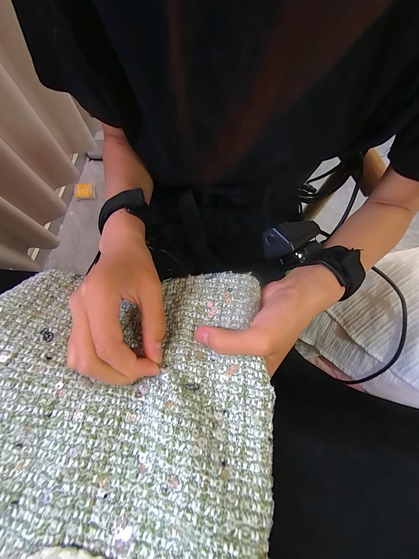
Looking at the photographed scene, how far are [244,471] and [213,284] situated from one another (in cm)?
12.7

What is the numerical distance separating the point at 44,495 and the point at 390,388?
16.28 inches

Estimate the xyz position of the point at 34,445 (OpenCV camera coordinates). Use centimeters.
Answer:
(-10.4, 9.9, 13.9)

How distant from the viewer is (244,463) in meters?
0.134

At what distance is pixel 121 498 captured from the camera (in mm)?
131

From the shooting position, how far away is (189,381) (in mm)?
158

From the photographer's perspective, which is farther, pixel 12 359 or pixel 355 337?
pixel 355 337

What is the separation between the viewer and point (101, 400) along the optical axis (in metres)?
0.150

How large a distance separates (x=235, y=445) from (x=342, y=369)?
1.077ft

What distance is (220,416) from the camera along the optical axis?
5.84 inches

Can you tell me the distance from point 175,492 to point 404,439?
31.0 cm

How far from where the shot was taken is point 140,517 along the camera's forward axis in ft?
0.416

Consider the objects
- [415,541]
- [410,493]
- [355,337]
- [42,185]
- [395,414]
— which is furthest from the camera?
[42,185]

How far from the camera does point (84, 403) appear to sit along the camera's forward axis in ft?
0.485

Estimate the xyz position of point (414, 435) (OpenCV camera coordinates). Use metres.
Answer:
(0.244, 0.186, 0.278)

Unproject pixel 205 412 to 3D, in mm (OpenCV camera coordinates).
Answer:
(-2, 84, 148)

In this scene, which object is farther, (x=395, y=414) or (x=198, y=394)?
(x=395, y=414)

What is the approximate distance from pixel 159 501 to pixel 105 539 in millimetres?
34

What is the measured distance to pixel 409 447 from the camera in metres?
0.273

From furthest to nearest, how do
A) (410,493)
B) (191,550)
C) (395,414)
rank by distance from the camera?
1. (395,414)
2. (410,493)
3. (191,550)

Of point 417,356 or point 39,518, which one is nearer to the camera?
point 39,518

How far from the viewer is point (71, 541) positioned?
0.404 ft

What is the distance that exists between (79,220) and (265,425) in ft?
3.815
